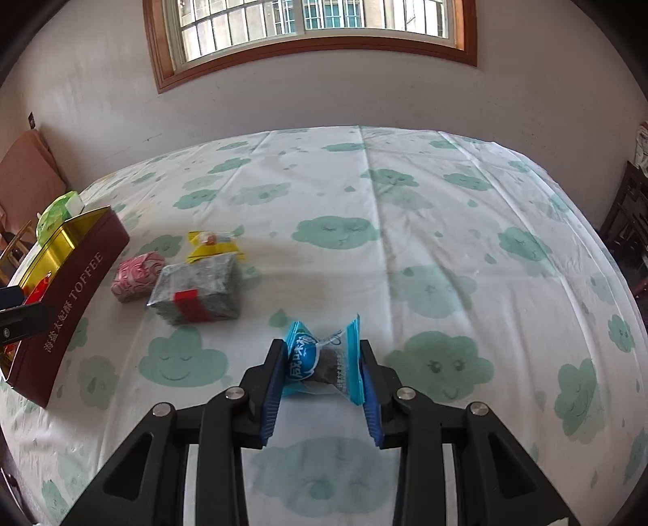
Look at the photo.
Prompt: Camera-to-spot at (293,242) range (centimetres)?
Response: 19.8 cm.

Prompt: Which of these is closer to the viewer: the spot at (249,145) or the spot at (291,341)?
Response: The spot at (291,341).

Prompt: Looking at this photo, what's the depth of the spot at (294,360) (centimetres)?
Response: 10.6 cm.

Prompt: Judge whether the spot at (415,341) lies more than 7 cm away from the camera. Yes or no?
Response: Yes.

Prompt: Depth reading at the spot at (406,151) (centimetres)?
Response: 32.1 cm.

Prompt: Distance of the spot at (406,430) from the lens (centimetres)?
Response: 6.2 cm.

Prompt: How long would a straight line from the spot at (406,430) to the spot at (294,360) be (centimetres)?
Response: 5.8 cm.

